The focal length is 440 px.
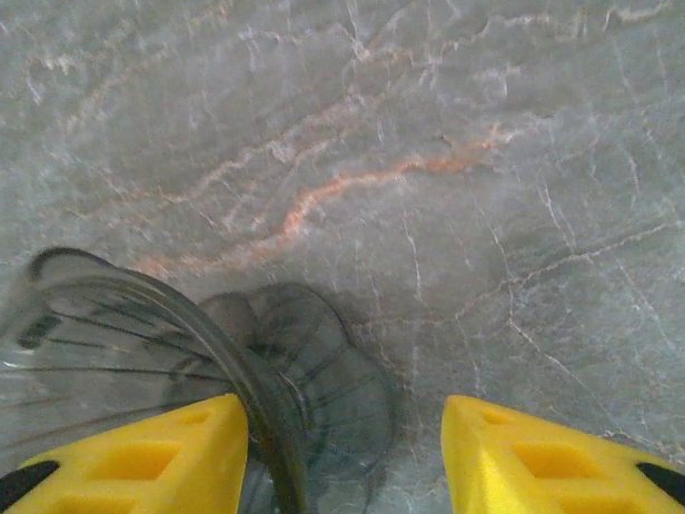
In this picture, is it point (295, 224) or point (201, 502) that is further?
point (295, 224)

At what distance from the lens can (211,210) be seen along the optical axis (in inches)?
7.27

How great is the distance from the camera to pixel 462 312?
0.144 meters

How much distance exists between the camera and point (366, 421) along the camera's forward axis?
0.154 m

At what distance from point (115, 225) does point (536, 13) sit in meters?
0.195

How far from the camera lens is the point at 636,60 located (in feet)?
0.415

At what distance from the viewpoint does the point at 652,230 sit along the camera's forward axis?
12.4cm

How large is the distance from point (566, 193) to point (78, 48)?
240 millimetres

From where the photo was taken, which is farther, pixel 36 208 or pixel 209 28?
pixel 36 208

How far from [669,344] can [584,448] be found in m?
0.077

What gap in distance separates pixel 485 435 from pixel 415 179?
0.098m

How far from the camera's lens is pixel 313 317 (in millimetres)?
163

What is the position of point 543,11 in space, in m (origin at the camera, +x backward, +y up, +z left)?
(-0.137, 0.078, -0.064)

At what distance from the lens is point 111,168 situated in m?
0.209

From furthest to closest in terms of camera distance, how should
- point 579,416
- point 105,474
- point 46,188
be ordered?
point 46,188 → point 579,416 → point 105,474

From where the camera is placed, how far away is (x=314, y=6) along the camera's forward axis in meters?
0.169

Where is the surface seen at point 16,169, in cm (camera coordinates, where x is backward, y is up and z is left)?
(-23.7, 4.8, 18.0)
